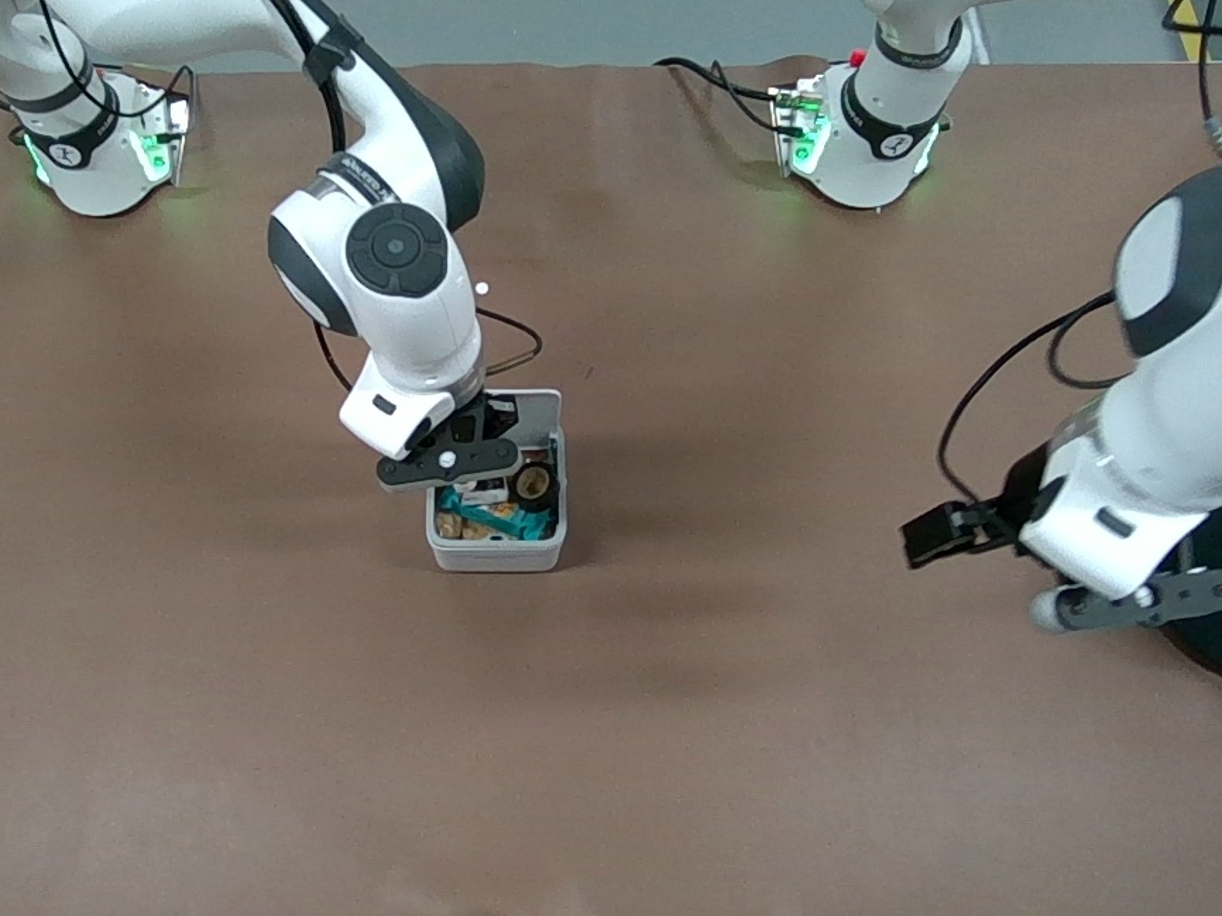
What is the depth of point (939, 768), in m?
1.02
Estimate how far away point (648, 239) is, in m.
1.27
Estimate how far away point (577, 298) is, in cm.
124.2
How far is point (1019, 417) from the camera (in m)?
1.17
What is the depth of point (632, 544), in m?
1.12
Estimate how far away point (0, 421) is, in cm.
120.8
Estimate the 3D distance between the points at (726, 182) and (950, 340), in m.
0.37
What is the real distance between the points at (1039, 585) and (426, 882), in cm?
78.3
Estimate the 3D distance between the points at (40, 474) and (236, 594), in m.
0.31
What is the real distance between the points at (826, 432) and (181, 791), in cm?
87.6
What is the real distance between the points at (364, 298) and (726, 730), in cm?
67.1
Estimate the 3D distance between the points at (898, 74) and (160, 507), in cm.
102.3
